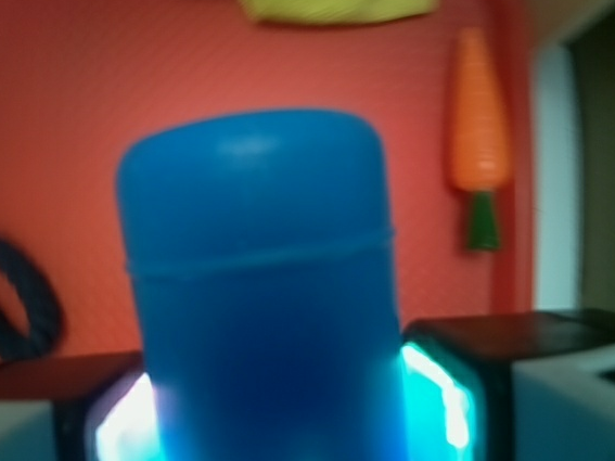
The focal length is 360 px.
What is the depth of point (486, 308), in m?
0.18
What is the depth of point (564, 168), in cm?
18.7
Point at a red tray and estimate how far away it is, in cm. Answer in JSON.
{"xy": [68, 73], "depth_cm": 18.5}
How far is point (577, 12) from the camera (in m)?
0.14
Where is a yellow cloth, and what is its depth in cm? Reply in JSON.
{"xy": [317, 4], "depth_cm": 17.9}
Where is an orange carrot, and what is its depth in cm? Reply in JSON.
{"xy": [481, 159], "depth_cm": 16.7}
